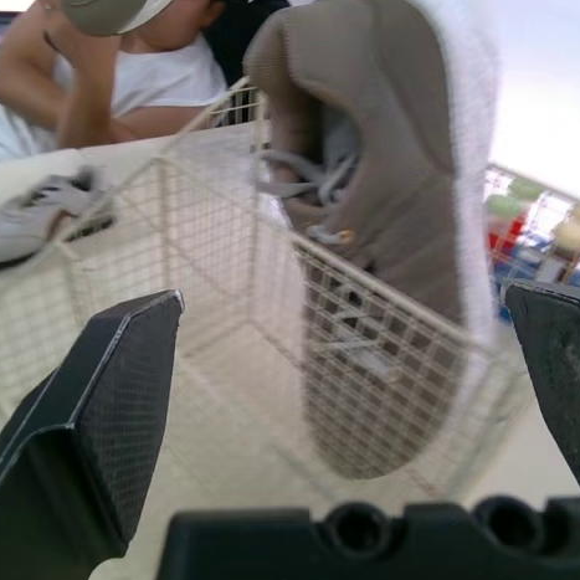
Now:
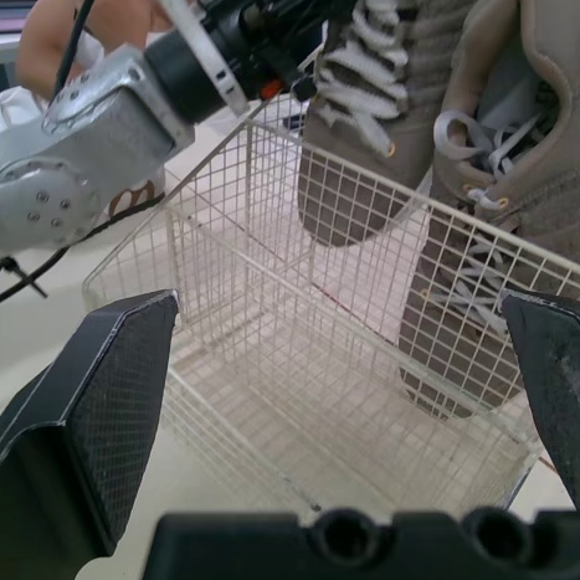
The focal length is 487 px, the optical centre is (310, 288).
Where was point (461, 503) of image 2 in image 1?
hidden
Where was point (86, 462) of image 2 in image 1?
on the gripper
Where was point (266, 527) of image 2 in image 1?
on the gripper
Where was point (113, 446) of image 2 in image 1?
on the gripper
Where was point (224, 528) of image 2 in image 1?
on the gripper
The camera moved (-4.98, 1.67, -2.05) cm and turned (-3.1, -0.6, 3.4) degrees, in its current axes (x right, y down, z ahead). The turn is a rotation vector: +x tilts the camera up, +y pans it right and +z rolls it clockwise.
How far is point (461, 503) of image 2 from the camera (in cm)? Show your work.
In image 1: hidden, so can't triangulate
Depth by eye ≈ 30.9 cm
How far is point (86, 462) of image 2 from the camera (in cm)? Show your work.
In image 1: it moves with the camera, so can't triangulate
Depth by eye ≈ 6.2 cm
